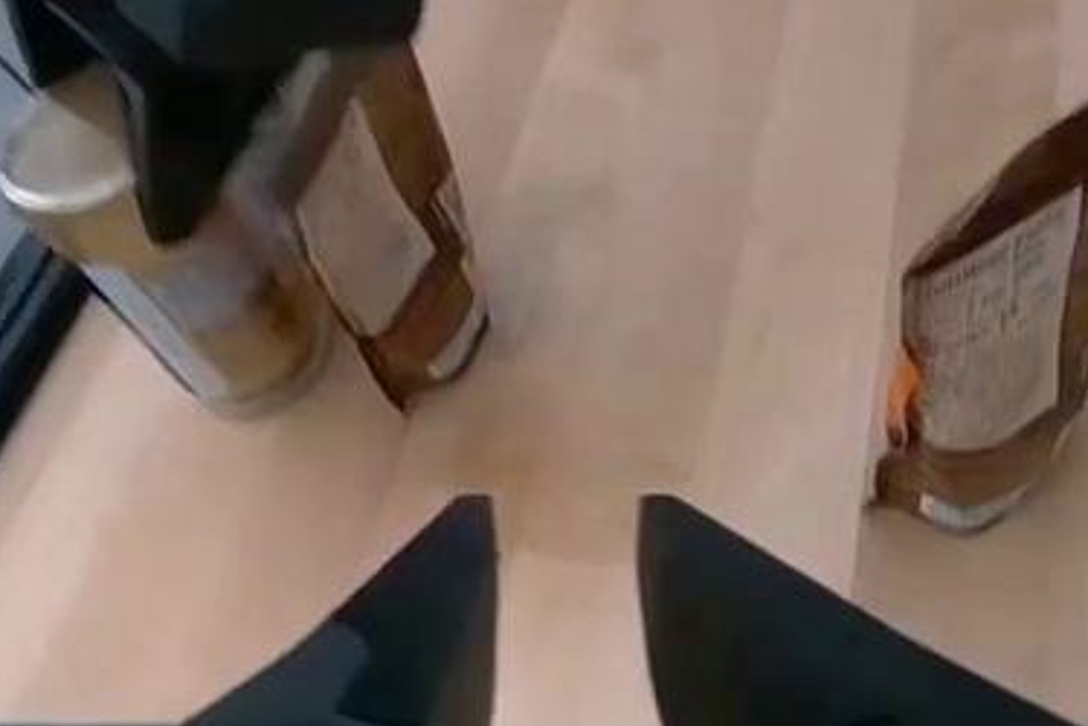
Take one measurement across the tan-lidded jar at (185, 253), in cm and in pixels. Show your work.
Real size ≈ 11.6 cm
Endpoints: (36, 104), (311, 379)
Size in the image = √((311 - 36)² + (379 - 104)²) = 389 px
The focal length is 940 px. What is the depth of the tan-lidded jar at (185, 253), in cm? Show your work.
Distance from the camera = focal length · real size / size in the image = 940 · 11.6 / 389 = 28.0 cm
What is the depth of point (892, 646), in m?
0.069
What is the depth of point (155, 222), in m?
0.241
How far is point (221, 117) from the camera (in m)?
0.229
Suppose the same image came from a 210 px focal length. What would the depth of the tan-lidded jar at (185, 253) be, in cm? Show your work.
Distance from the camera = focal length · real size / size in the image = 210 · 11.6 / 389 = 6.3 cm
